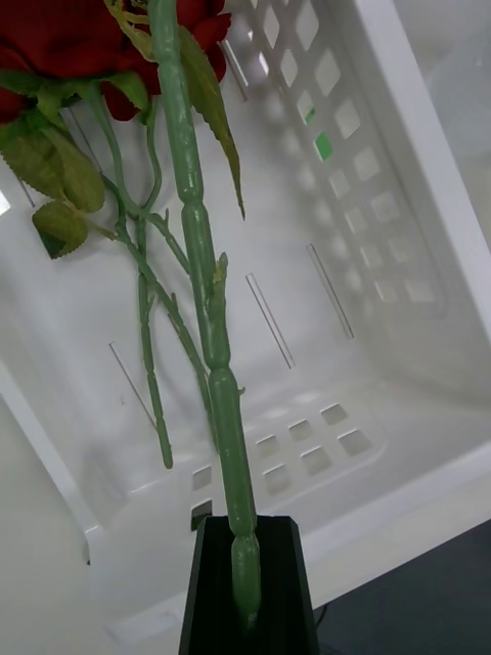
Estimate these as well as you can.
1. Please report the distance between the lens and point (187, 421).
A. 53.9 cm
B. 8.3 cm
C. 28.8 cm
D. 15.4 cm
C
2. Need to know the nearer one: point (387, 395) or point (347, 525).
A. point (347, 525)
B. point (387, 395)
A
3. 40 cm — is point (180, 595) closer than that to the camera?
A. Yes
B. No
A
